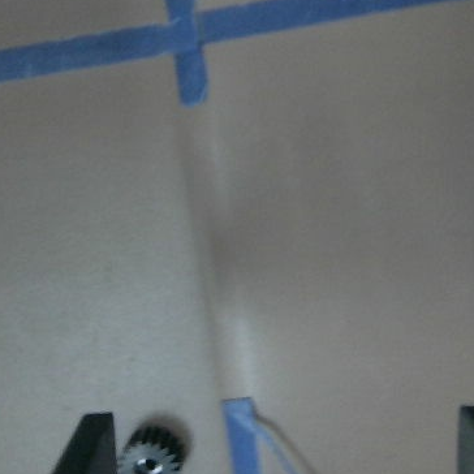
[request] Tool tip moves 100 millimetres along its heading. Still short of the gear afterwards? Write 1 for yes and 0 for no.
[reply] 0
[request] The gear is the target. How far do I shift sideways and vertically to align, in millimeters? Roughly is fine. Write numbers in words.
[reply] Left: forty-two millimetres; down: thirty-five millimetres
